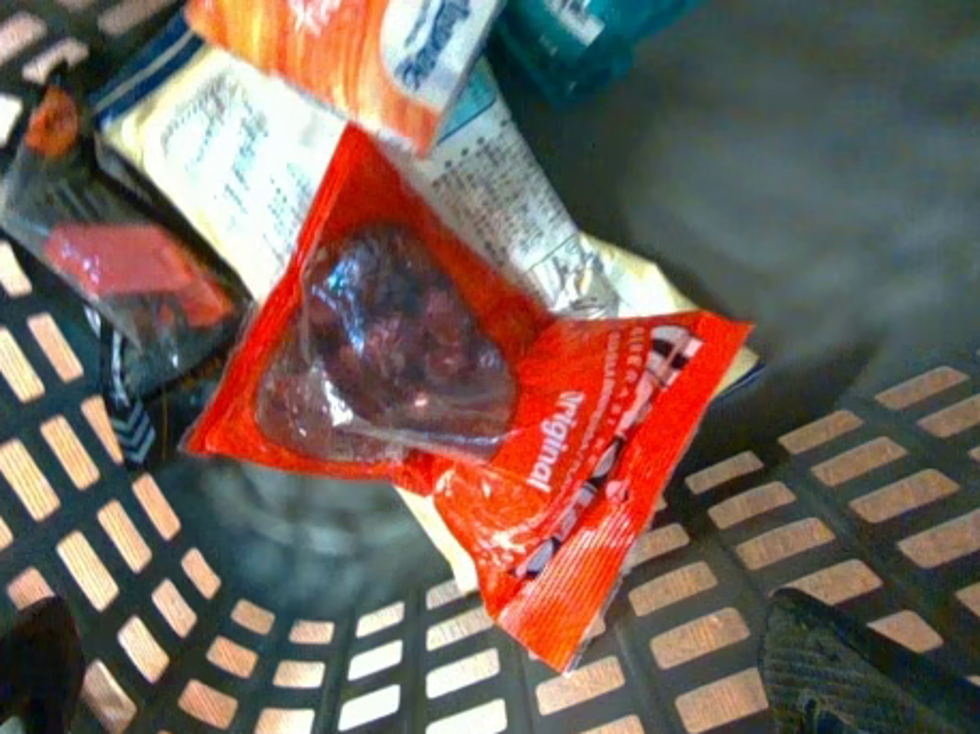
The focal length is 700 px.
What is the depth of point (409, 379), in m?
0.197
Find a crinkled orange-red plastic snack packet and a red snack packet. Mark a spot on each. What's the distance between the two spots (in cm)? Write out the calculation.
Crinkled orange-red plastic snack packet: pixel (377, 54), depth ~ 18.3 cm
Red snack packet: pixel (411, 381), depth ~ 19.7 cm
Offset across the image ~ 8.7 cm
Depth offset = 19.7 - 18.3 = 1.4 cm
Total distance = sqrt(offset across the image**2 + depth offset**2) = sqrt(8.7**2 + 1.4**2) = 8.8 cm
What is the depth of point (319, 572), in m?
0.295
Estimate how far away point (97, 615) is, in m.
0.220
